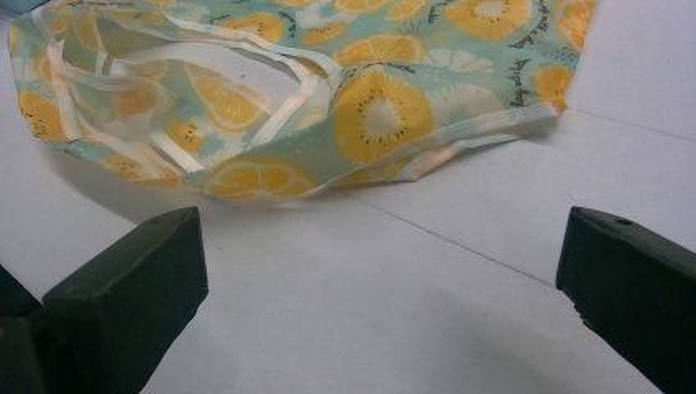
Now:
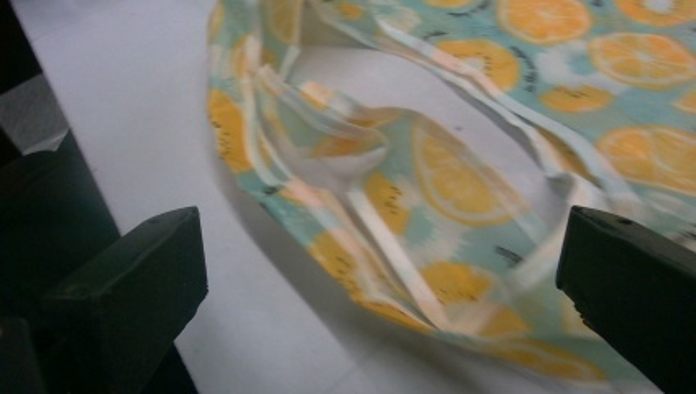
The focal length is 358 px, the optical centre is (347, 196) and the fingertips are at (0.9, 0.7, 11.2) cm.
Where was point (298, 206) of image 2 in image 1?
[95, 143]
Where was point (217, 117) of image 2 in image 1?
[29, 110]
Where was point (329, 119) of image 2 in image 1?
[107, 79]
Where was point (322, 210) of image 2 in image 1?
[117, 143]
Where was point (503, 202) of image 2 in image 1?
[258, 105]
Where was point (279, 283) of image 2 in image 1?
[109, 216]
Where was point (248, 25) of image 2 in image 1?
[45, 38]
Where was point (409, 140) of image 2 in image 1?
[190, 86]
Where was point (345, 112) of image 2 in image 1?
[122, 73]
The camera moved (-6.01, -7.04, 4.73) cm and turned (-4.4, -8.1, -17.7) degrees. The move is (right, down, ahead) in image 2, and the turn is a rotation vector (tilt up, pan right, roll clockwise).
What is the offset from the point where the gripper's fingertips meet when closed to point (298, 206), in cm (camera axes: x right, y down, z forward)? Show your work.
Same point in image 1: (95, 143)
Lens distortion: small
With the camera's turn undone = (95, 143) rotated by (4.4, 8.1, 17.7) degrees = (189, 57)
Disparity in y = 57 - 206 = -149 px
Pixels from centre = 57 - 196 = -139 px
Depth = (focal length · move down - pixels from centre · move ahead) / disparity = (358 · (-7.04) - (-139) · 4.73) / (-149) = (-2520.32 - (-657.47)) / (-149) = -1862.85 / (-149) = 12.5 cm
Right of the camera = (x - centre x) · depth / focal length = (298 - 347) · 12.5 / 358 = -1.7 cm
Down from the camera = (y - centre y) · depth / focal length = (206 - 196) · 12.5 / 358 = 0.3 cm
Offset = (right, down, depth) - fingertips = (-1.7, 0.3, 12.5) - (0.9, 0.7, 11.2) = (-2.6, -0.4, 1.3) cm
Between the fingers? maybe
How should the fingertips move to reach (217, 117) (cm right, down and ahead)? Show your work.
Same point in image 1: (29, 110)
Lens distortion: small
With the camera's turn undone = (29, 110) rotated by (4.4, 8.1, 17.7) degrees = (142, 11)
Disparity in y = 11 - 117 = -106 px
Pixels from centre = 11 - 196 = -185 px
Depth = (focal length · move down - pixels from centre · move ahead) / disparity = (358 · (-7.04) - (-185) · 4.73) / (-106) = (-2520.32 - (-875.05)) / (-106) = -1645.27 / (-106) = 15.5 cm
Right of the camera = (x - centre x) · depth / focal length = (217 - 347) · 15.5 / 358 = -5.6 cm
Down from the camera = (y - centre y) · depth / focal length = (117 - 196) · 15.5 / 358 = -3.4 cm
Offset = (right, down, depth) - fingertips = (-5.6, -3.4, 15.5) - (0.9, 0.7, 11.2) = (-6.5, -4.1, 4.3) cm
Between the fingers? no
